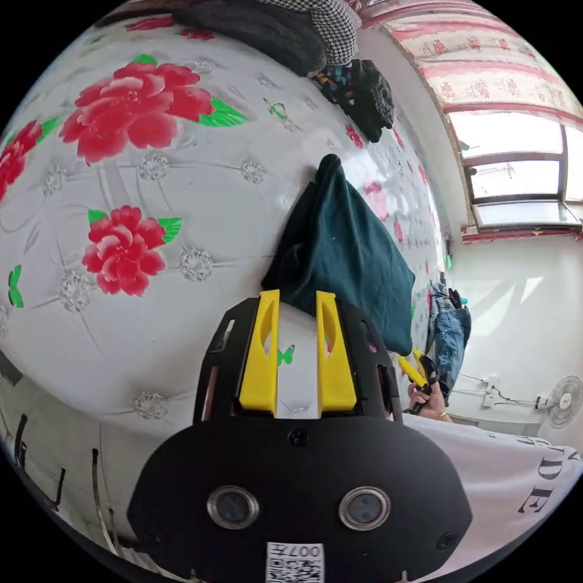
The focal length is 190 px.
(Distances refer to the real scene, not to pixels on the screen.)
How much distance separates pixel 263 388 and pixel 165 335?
0.112 metres

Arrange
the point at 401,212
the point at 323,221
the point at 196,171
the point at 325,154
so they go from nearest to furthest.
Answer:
1. the point at 196,171
2. the point at 323,221
3. the point at 325,154
4. the point at 401,212

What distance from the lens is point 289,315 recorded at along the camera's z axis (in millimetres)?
219

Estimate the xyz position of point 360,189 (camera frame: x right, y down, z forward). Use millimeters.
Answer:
(144, -219, 345)

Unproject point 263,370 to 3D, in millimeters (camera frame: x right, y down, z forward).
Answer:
(-12, 32, 72)

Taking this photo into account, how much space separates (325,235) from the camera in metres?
0.221

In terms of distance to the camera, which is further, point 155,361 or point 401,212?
point 401,212

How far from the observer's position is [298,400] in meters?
0.217

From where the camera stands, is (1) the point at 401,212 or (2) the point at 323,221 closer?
(2) the point at 323,221

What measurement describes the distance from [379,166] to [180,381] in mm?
637

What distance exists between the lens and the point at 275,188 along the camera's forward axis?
208 millimetres

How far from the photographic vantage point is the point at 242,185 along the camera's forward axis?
7.09 inches

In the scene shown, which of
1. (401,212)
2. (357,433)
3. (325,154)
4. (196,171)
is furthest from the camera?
(401,212)

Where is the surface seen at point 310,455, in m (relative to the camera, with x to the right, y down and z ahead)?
(0.005, 0.047, 0.041)

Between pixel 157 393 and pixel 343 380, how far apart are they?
15.0cm

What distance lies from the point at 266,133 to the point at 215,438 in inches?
11.73

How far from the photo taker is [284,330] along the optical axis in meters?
0.213

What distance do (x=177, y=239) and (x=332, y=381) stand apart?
0.520ft

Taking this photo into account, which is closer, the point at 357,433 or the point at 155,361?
the point at 357,433

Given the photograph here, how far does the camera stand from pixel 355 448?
1.61 inches

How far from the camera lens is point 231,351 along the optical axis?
0.260 feet

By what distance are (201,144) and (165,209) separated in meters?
0.083

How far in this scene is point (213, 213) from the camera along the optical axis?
6.36 inches
